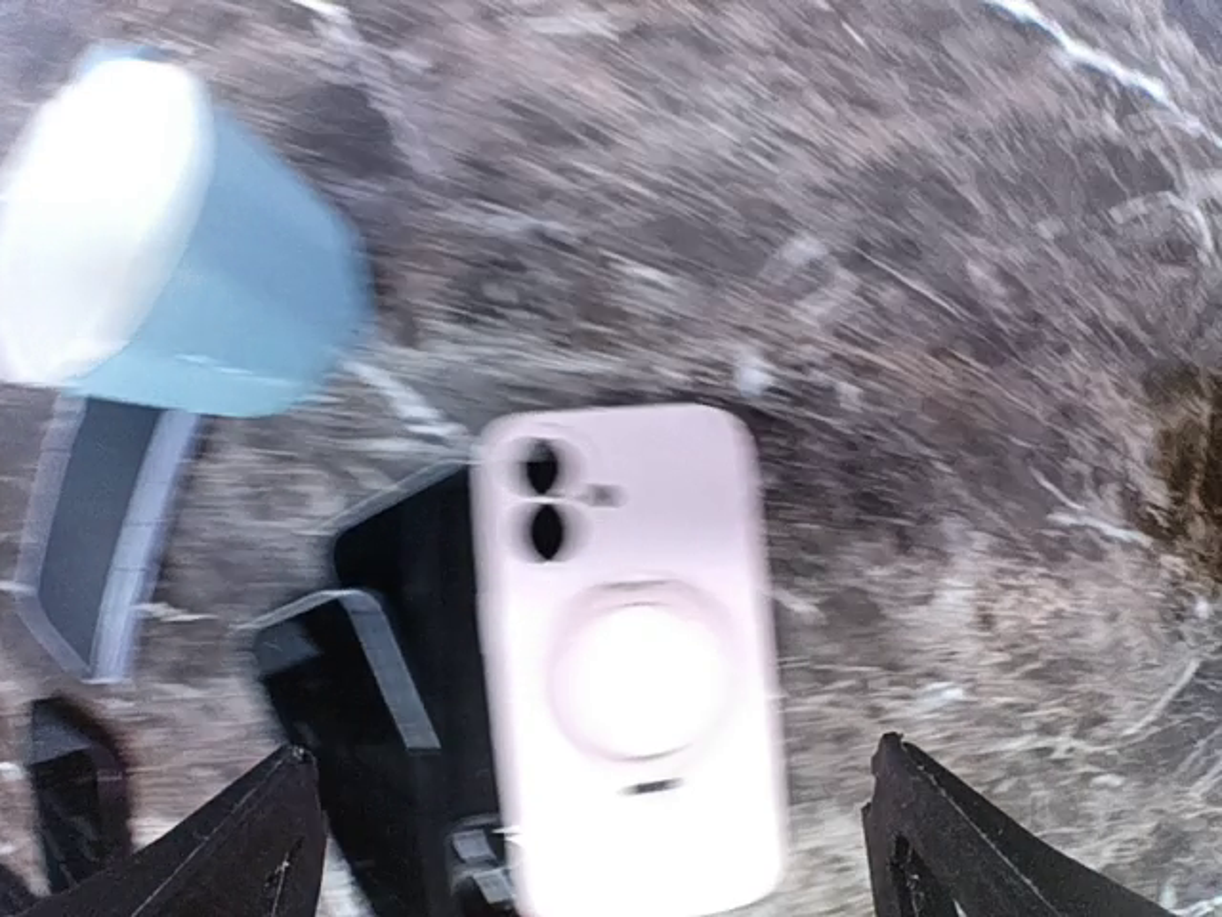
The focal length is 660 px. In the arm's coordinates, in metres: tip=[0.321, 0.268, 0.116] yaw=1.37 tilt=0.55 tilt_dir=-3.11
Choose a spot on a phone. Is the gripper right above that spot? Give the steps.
Phone: at (625, 597)
Where the gripper would land: (636, 677)
Offset right in the picture ≈ -0.003 m
Offset up in the picture ≈ 0.022 m
Picture right, in the arm's axes = (cos(yaw), sin(yaw)) = (cos(1.37), sin(1.37)) = (0.199, 0.980)
Picture up, in the arm's axes = (-sin(yaw), cos(yaw)) = (-0.980, 0.199)
Move = offset right × picture right + offset up × picture up = -0.003 × (0.199, 0.980) + 0.022 × (-0.980, 0.199) = (-0.022, 0.001) m
Goal = tip + move = (0.321, 0.268) + (-0.022, 0.001) = (0.299, 0.269) m
Length of the move = √((-0.022)² + 0.001²) = 0.022 m
Lined up (within 0.02 m)? 0.022 ≥ 0.02, so no
